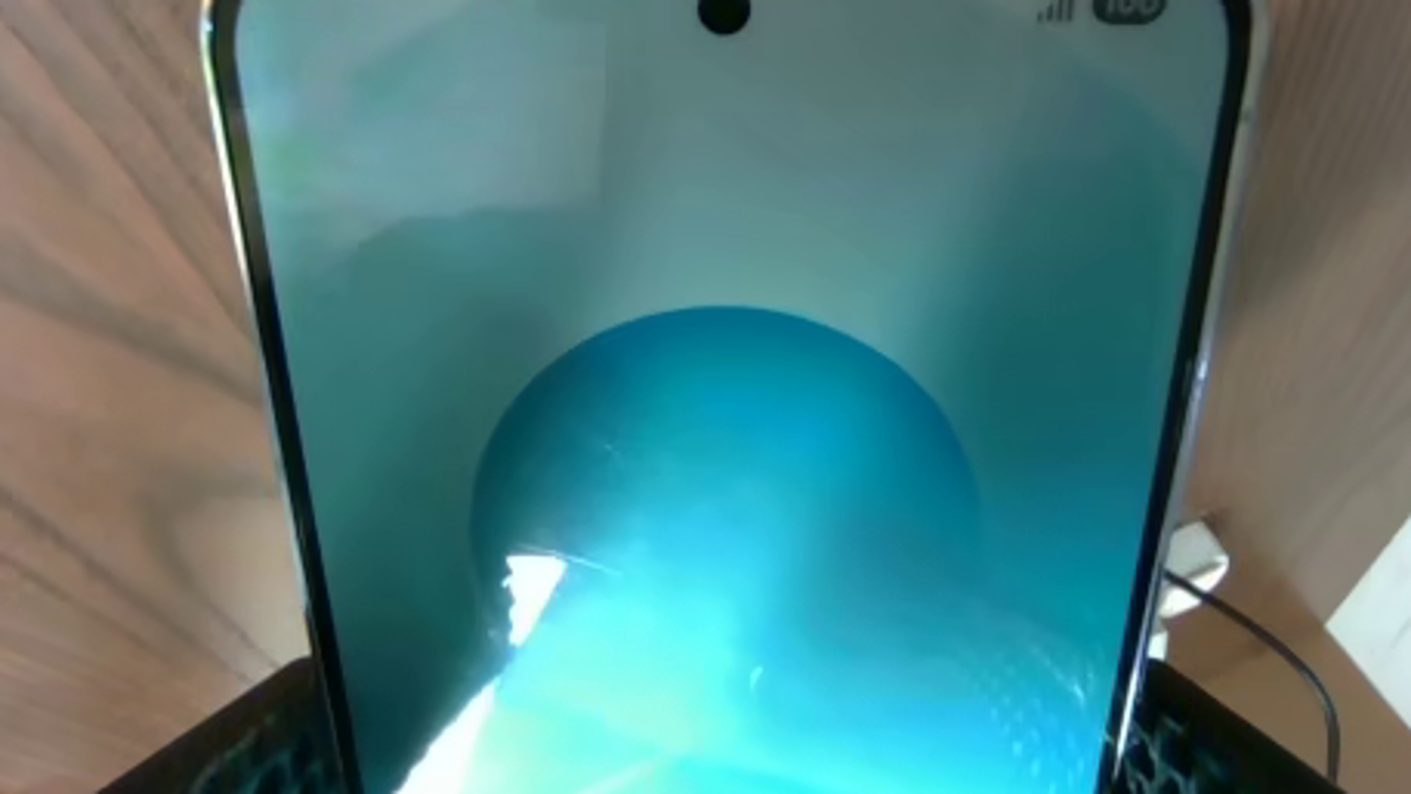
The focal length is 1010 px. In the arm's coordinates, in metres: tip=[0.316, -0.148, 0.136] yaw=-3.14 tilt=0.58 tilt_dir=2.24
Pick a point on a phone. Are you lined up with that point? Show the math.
Phone: at (733, 430)
Spot straight below the gripper: (701, 720)
Error right in the image ~ 0.006 m
Error up in the image ~ 0.032 m
Image right, in the arm's axes = (cos(yaw), sin(yaw)) = (cos(-3.14), sin(-3.14)) = (-1.000, -0.002)
Image up, in the arm's axes = (-sin(yaw), cos(yaw)) = (0.002, -1.000)
Move = error right * image right + error up * image up = 0.006 * (-1.000, -0.002) + 0.032 * (0.002, -1.000) = (-0.006, -0.032) m
New position = tip + move = (0.316, -0.148) + (-0.006, -0.032) = (0.310, -0.180) m
Length of the move = sqrt((-0.006)**2 + (-0.032)**2) = 0.033 m
Lined up (within 0.02 m)? 0.033 >= 0.02, so no
